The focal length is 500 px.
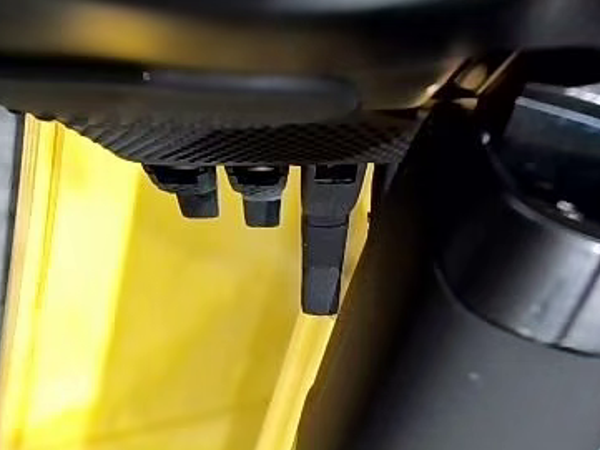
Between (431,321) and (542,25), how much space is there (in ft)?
0.11

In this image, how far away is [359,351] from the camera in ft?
0.22

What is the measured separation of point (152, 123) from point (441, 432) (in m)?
0.06

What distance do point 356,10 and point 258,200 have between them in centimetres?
13.8

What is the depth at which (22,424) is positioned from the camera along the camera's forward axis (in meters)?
0.56

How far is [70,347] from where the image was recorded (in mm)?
568

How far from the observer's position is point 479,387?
5.8 cm

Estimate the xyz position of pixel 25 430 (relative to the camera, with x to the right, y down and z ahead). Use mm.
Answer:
(-320, 241, 566)

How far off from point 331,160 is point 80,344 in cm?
56.3

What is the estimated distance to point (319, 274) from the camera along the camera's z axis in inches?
6.77

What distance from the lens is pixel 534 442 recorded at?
6.0cm

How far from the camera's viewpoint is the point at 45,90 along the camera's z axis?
61 mm

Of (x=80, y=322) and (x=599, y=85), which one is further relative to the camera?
(x=80, y=322)

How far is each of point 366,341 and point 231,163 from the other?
0.182 ft

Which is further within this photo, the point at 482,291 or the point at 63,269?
the point at 63,269

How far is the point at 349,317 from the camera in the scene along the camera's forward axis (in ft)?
0.23

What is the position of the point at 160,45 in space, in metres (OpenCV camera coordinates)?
(-0.014, -0.018, 0.054)

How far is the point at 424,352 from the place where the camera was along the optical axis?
59 millimetres

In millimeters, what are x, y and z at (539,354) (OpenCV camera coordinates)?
(27, 15, 56)

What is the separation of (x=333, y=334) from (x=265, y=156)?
0.04 m

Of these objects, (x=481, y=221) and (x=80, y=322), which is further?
(x=80, y=322)
